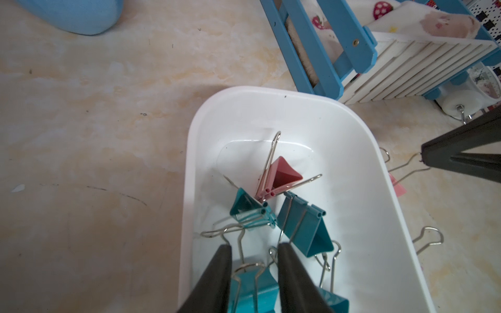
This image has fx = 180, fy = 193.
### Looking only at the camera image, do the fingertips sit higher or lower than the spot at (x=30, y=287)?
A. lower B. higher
B

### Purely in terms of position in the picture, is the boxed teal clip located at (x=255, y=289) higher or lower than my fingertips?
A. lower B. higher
A

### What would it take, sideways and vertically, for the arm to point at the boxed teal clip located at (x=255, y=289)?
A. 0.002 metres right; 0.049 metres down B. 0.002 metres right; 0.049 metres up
A

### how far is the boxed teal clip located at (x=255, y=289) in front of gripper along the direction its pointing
0.008 metres

